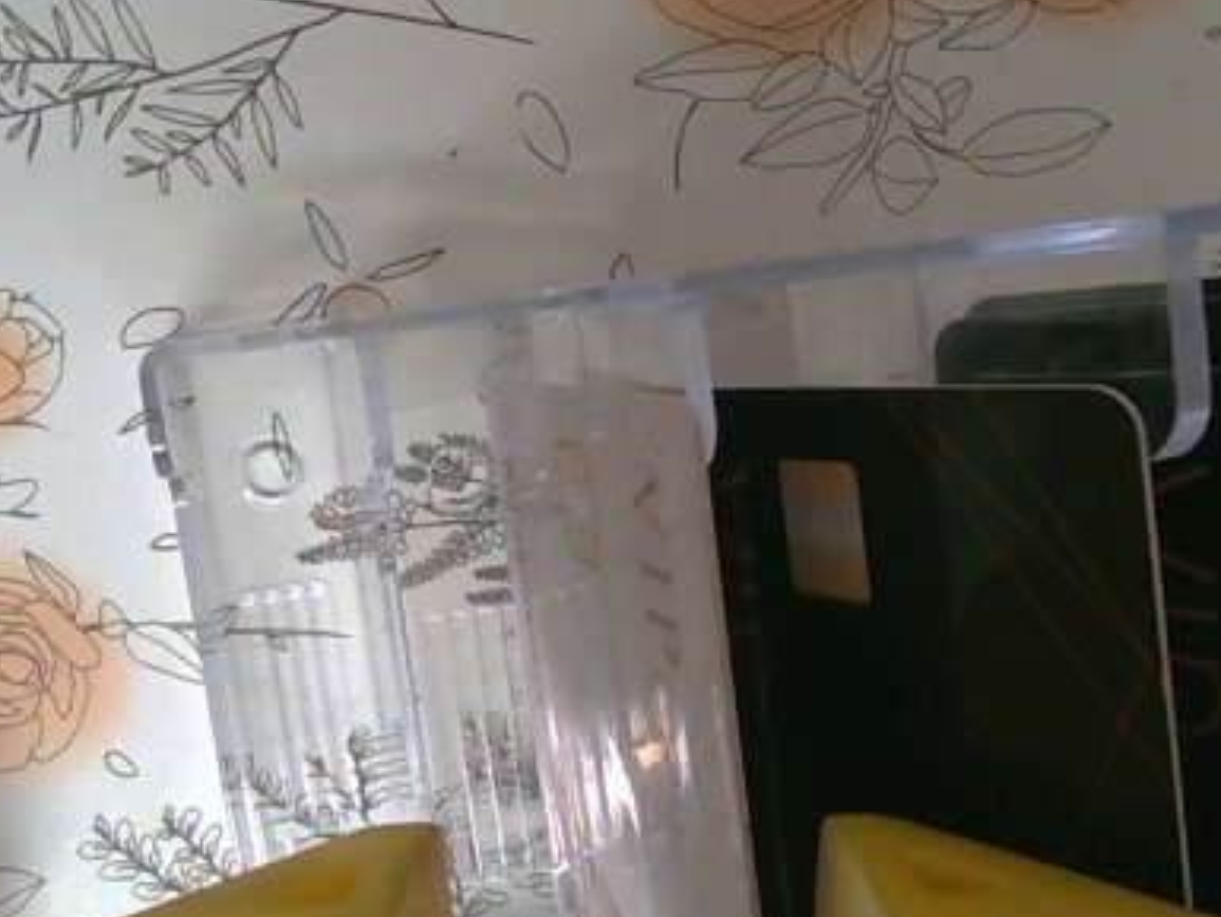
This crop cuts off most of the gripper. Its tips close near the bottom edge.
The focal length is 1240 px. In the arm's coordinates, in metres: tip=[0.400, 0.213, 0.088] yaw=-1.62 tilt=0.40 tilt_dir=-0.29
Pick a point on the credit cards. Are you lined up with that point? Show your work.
Credit cards: at (959, 633)
Spot straight below the gripper: (570, 647)
Error right in the picture ≈ 0.022 m
Error up in the picture ≈ 0.019 m
Picture right, in the arm's axes = (cos(yaw), sin(yaw)) = (cos(-1.62), sin(-1.62)) = (-0.049, -0.999)
Picture up, in the arm's axes = (-sin(yaw), cos(yaw)) = (0.999, -0.049)
Move = error right * picture right + error up * picture up = 0.022 * (-0.049, -0.999) + 0.019 * (0.999, -0.049) = (0.018, -0.023) m
Goal = tip + move = (0.400, 0.213) + (0.018, -0.023) = (0.418, 0.190) m
Length of the move = sqrt(0.018^2 + (-0.023)^2) = 0.029 m
Lined up (within 0.02 m)? 0.029 >= 0.02, so no
